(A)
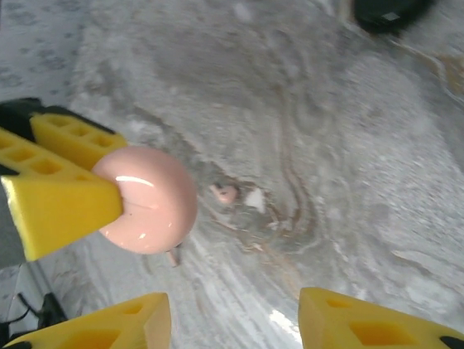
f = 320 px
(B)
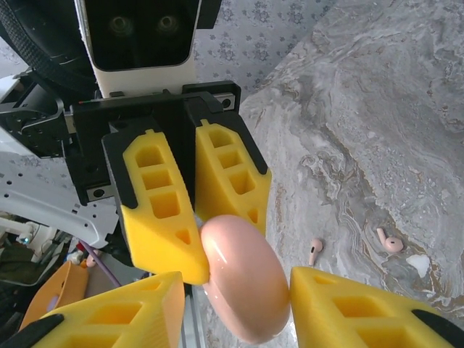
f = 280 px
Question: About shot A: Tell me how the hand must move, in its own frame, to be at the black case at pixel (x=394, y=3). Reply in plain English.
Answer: 3.7 inches to the right, 3.4 inches up and 5.6 inches forward.

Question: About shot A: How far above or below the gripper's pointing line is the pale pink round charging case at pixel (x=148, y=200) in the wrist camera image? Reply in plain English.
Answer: Roughly 0.4 inches up.

